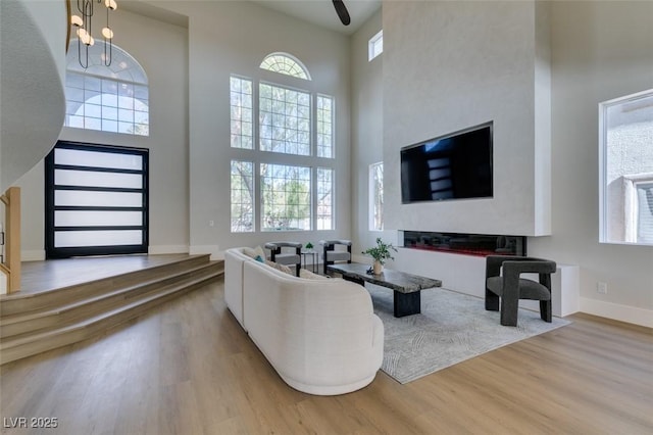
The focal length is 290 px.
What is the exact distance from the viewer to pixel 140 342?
2.87 metres

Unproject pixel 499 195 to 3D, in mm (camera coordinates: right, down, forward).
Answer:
(2513, -319, 4188)

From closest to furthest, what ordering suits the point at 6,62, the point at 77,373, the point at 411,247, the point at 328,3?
the point at 6,62 < the point at 77,373 < the point at 411,247 < the point at 328,3

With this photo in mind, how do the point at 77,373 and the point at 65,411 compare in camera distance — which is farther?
the point at 77,373

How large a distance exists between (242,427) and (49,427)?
1.13m

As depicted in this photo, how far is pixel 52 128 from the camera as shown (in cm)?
153

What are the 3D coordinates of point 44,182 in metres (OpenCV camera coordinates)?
(-5.41, -0.68, 5.53)

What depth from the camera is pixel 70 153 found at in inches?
227

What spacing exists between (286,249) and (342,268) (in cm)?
311

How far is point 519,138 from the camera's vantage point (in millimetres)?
3922

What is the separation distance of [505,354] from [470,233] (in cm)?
236

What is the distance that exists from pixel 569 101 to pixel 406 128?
257 cm

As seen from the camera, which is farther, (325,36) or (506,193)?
(325,36)

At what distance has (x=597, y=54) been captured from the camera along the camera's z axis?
3.53m

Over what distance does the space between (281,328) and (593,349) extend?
287 centimetres

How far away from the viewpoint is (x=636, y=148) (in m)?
3.29

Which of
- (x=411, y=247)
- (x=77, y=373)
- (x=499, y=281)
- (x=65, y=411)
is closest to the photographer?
(x=65, y=411)

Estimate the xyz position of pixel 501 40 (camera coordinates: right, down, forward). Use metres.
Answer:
(2.51, -2.54, 4.13)

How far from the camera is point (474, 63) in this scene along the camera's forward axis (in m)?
4.47

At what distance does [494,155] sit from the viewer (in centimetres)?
425

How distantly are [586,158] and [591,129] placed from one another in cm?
36

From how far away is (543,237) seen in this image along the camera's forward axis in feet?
13.2

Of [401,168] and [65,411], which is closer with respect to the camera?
[65,411]
